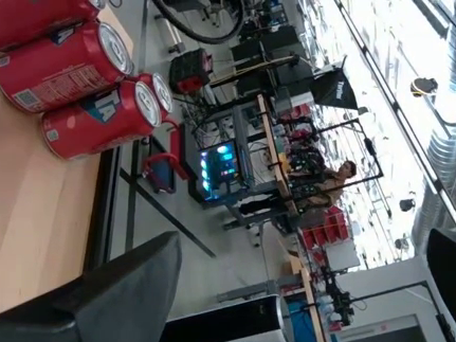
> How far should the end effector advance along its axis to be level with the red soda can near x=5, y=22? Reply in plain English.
Along the gripper's pointing direction, the red soda can near x=5, y=22 lies ahead of the fingertips by 275 mm.
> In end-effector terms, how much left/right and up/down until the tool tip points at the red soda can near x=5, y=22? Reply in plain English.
Aiming the tool tip at the red soda can near x=5, y=22 without moving forward requires 267 mm to the left and 91 mm up.
